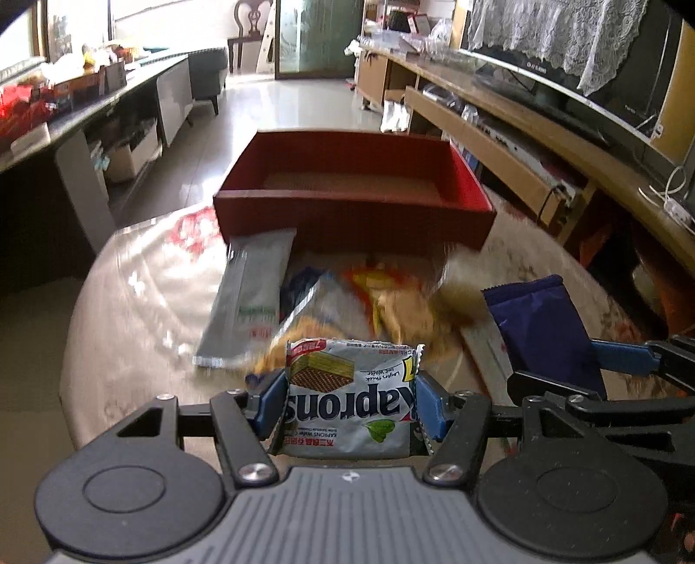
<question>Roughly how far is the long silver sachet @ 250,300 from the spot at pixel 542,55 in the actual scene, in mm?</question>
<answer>871</answer>
